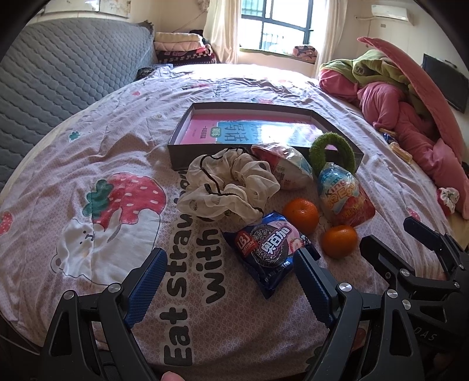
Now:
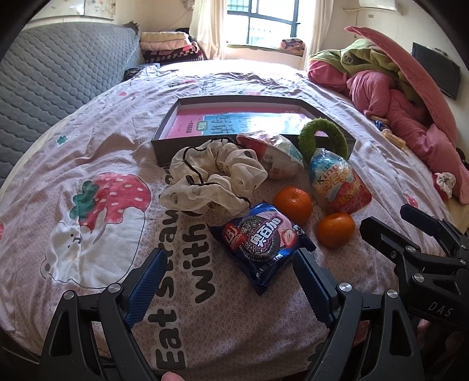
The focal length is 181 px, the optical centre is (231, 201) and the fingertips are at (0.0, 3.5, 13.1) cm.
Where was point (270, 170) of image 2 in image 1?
[282, 181]
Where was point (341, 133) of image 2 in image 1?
[349, 147]
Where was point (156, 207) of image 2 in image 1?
[171, 210]
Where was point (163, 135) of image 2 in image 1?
[178, 139]
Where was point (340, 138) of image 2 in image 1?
[349, 152]
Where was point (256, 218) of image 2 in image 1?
[267, 227]
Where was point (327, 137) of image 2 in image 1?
[336, 151]
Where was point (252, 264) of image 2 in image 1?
[262, 269]
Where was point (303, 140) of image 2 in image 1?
[314, 154]
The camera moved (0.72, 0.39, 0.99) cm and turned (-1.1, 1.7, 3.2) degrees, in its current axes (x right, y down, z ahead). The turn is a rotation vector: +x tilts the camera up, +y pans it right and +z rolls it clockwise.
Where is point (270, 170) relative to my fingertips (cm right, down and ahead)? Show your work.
In image 1: (282, 181)
Lens distortion: small
With the camera's turn undone = (282, 181) rotated by (1.1, -1.7, -3.2) degrees = (275, 175)
Disparity in x = 275 − 270 = 5 px, too small to triangulate
Depth ≈ 18.4 cm
Right of the camera = (x − centre x) × depth / focal length = (270 − 231) × 18.4 / 181 = 4.0 cm
Down from the camera = (y − centre y) × depth / focal length = (170 − 201) × 18.4 / 181 = -3.2 cm
From the fingertips = (right, down, depth) − fingertips = (4.0, -3.2, 18.4) − (0.0, 3.5, 13.1) = (4.0, -6.7, 5.3) cm
Is that point where the fingertips would close? no
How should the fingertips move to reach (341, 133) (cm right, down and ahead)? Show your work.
In image 1: (349, 147)
Lens distortion: too large to triangulate
Depth ≈ 20.4 cm
Right of the camera ≈ 15.1 cm
Down from the camera ≈ -9.4 cm
From the fingertips = (right, down, depth) − fingertips = (15.1, -9.4, 20.4) − (0.0, 3.5, 13.1) = (15.1, -12.9, 7.3) cm
Is that point where the fingertips would close? no
